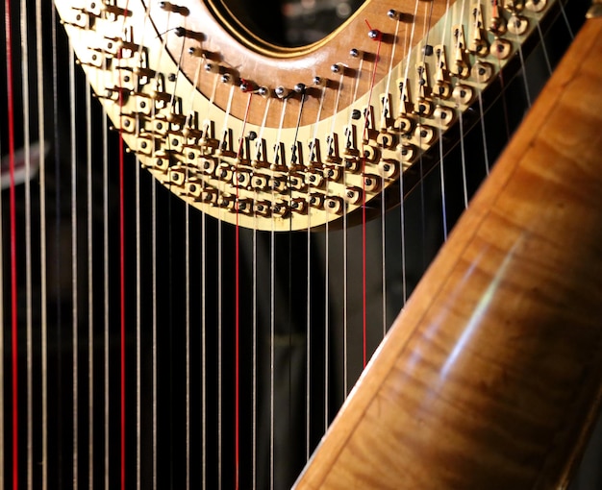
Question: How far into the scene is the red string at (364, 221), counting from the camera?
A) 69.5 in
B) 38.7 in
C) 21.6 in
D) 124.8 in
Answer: B

